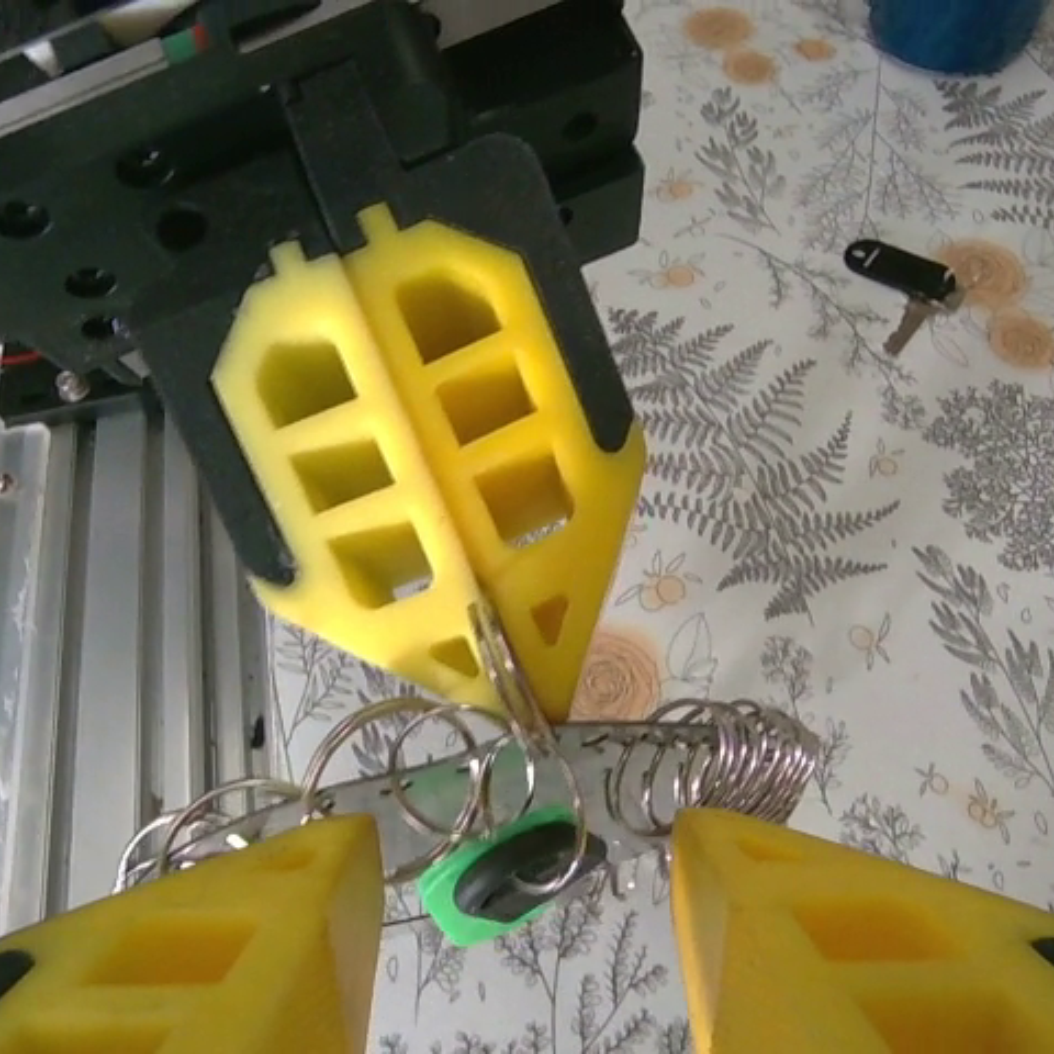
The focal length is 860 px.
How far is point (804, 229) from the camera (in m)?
0.393
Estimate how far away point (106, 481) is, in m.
0.348
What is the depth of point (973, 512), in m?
0.315
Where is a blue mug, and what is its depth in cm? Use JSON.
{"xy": [929, 34], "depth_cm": 42.6}
